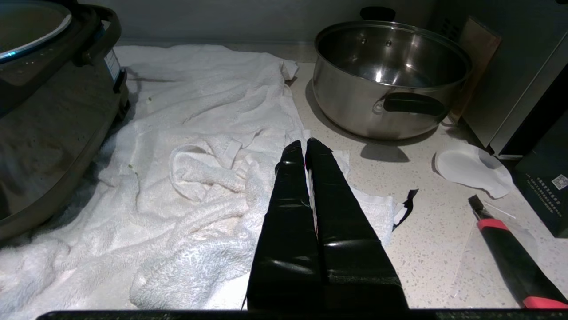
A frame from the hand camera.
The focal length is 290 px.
Prompt: Which object has the greater depth, the surface at 220,42 or the surface at 85,274?
Response: surface at 220,42

Prompt: Say the depth of the surface at 206,88. (Unit: cm)
Response: 52.6

Prompt: What's the 3D distance the surface at 533,77 to the surface at 206,88 (cm)?
Response: 47.8

Prompt: distance camera the surface at 165,158
(Unit: cm)
Response: 40.4

Prompt: Along the viewing direction, how far away is the surface at 424,45 (cm)?
Response: 50.3

